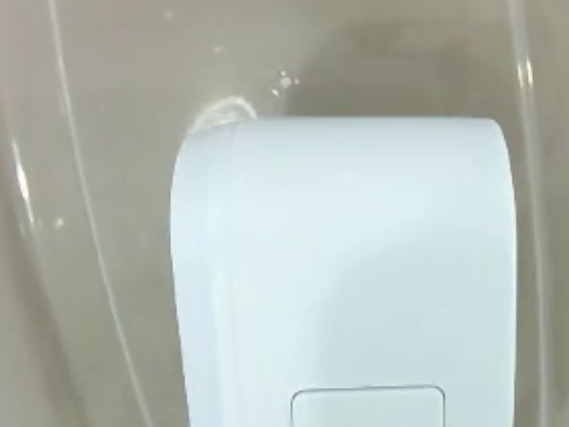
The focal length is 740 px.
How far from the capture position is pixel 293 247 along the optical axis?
8.8cm

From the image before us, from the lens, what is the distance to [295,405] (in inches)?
3.56

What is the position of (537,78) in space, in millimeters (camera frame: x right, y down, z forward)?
(62, -35, 176)

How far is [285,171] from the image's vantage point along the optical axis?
89 millimetres

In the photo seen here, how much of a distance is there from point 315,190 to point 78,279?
5.21 inches

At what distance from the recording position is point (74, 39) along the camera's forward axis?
7.39 inches

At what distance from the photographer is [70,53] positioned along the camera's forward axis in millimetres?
189

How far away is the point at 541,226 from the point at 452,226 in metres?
0.109

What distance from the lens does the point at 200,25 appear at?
7.20 inches

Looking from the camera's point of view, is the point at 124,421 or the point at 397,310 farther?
the point at 124,421

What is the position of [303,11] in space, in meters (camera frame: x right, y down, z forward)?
(0.004, -0.050, 0.179)

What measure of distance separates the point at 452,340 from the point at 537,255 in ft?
0.355

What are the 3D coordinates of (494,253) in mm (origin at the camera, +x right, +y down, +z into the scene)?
(25, 5, 86)

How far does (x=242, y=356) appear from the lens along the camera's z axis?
9.0 cm

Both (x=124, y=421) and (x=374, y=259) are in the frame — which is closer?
(x=374, y=259)

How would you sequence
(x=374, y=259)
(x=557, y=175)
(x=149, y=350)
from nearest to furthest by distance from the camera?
(x=374, y=259) → (x=557, y=175) → (x=149, y=350)

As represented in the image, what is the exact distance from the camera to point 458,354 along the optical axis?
3.47 inches

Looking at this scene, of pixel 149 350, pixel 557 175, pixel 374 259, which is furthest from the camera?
pixel 149 350

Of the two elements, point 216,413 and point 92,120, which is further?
point 92,120

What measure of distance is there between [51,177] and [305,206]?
0.420 ft

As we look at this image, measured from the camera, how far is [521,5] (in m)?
0.172

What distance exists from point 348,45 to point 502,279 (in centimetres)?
10.6

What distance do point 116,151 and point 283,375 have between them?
0.391ft
